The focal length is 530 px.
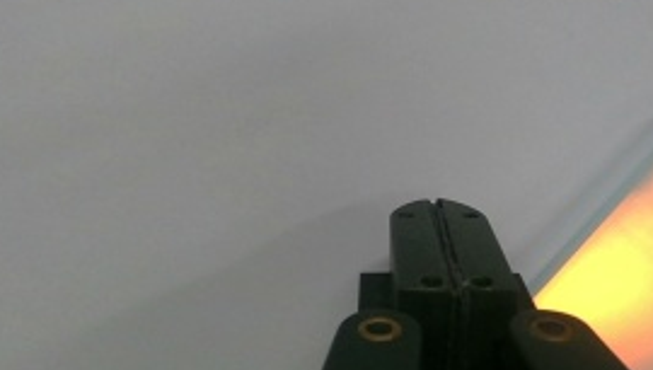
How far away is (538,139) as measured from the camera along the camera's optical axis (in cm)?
12.7

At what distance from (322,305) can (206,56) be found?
7.5 centimetres

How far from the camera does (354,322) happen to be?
70 millimetres

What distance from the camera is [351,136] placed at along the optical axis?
0.427 ft

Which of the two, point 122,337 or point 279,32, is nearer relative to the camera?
point 122,337

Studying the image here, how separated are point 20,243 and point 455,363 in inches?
3.89

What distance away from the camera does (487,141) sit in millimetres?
127

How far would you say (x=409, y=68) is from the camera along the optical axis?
0.14m

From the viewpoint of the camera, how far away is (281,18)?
0.15 m

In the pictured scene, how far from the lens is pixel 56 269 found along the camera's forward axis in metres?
0.12

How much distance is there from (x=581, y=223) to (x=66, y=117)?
127mm

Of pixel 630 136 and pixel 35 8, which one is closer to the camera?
pixel 630 136

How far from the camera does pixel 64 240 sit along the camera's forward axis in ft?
0.40

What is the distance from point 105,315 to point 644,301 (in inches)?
4.51

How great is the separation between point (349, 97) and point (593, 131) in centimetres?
6.2

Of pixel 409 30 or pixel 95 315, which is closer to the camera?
pixel 95 315

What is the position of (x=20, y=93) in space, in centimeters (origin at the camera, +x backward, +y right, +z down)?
(-14.2, -7.6, -2.3)

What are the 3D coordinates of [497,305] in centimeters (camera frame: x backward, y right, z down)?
(-7.3, 2.5, 1.7)

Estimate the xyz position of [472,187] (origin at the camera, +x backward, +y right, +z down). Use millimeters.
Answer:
(-121, 35, 1)

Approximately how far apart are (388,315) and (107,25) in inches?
4.79

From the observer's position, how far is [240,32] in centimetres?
14.8
